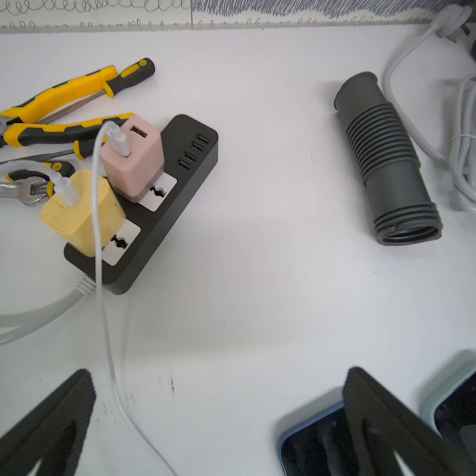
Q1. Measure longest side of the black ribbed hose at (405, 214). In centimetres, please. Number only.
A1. 16.6

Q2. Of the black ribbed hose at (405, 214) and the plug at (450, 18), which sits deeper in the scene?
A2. plug

